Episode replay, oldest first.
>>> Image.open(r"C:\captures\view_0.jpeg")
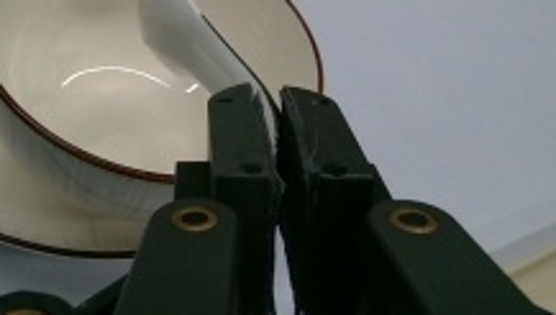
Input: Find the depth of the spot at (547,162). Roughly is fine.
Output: 35 centimetres
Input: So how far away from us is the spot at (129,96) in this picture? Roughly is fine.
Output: 22 centimetres
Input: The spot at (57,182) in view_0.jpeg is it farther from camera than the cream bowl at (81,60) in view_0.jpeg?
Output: no
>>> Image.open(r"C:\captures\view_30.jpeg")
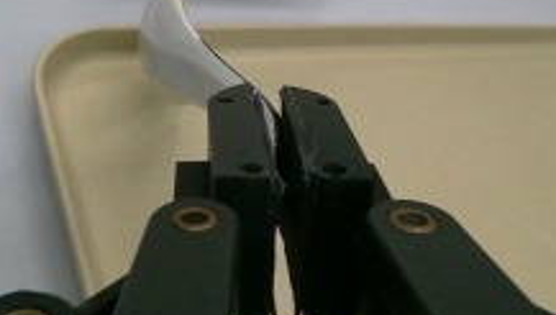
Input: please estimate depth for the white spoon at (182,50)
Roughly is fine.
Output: 16 centimetres
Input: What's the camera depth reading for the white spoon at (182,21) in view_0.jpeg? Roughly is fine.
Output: 16 centimetres
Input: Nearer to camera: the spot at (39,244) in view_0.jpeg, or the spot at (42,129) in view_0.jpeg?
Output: the spot at (42,129) in view_0.jpeg
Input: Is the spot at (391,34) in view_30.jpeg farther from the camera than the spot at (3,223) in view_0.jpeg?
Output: yes
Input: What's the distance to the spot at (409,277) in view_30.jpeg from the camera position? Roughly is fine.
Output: 7 centimetres
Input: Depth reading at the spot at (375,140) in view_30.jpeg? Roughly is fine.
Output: 25 centimetres
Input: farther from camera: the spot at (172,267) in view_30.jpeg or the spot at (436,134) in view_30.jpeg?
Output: the spot at (436,134) in view_30.jpeg
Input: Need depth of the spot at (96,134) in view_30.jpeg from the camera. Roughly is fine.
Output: 19 centimetres
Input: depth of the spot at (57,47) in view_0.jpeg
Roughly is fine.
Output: 20 centimetres
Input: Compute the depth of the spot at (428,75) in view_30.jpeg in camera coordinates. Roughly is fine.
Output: 30 centimetres
